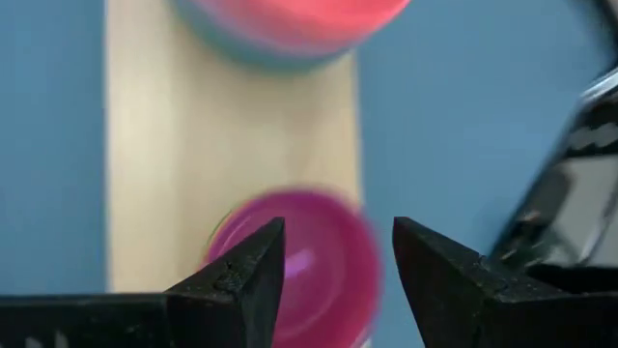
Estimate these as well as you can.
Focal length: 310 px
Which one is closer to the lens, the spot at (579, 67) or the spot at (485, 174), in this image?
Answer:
The spot at (485, 174)
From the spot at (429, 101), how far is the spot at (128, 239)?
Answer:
317mm
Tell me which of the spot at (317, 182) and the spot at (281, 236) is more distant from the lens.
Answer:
The spot at (317, 182)
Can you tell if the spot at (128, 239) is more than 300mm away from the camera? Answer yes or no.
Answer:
No
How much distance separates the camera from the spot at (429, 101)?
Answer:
349mm
